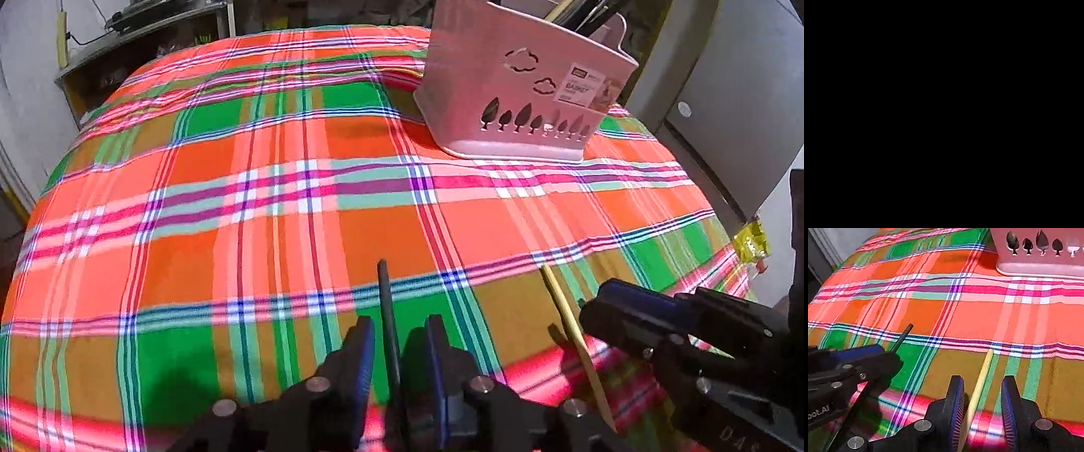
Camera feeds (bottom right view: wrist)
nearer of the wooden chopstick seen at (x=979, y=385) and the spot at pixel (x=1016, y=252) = wooden chopstick seen at (x=979, y=385)
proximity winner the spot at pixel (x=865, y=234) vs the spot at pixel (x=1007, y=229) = spot at pixel (x=1007, y=229)
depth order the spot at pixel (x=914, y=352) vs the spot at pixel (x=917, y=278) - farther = spot at pixel (x=917, y=278)
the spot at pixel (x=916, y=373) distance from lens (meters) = 0.173
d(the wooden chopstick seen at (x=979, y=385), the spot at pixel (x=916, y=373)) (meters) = 0.053
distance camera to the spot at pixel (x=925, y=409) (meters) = 0.151
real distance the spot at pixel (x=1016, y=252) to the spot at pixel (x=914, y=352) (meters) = 0.131
